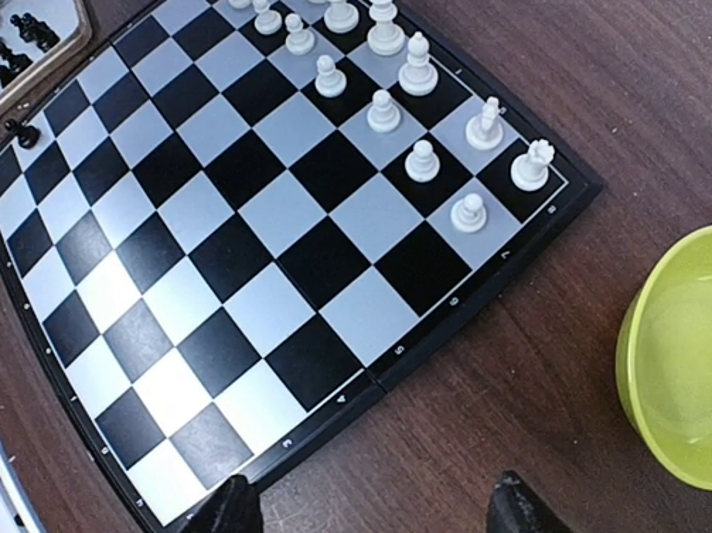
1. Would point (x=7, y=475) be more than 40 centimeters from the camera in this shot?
No
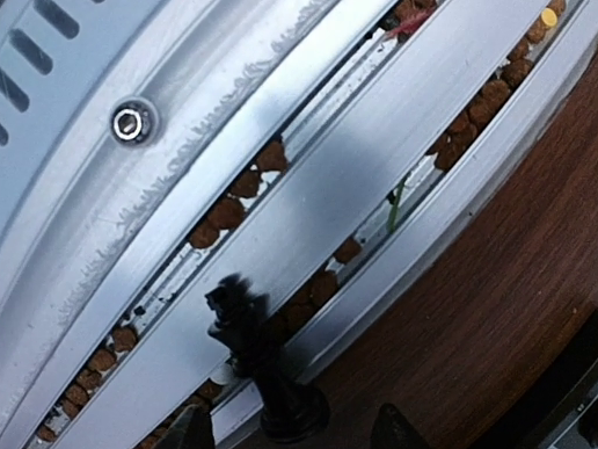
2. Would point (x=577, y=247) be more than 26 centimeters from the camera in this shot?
No
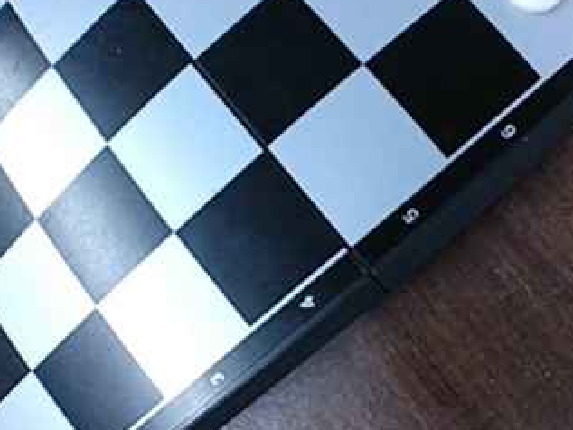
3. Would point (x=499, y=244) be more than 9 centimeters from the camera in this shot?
Yes
